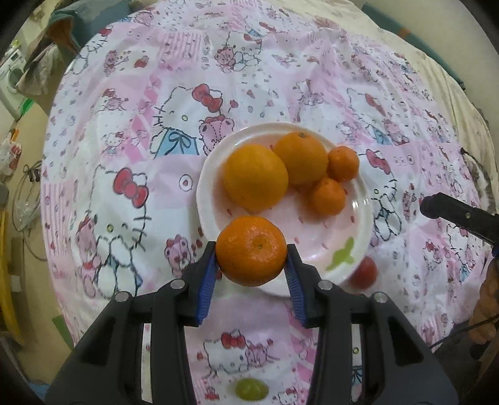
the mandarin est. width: 0.04m
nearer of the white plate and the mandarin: the mandarin
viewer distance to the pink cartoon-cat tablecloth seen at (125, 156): 0.17m
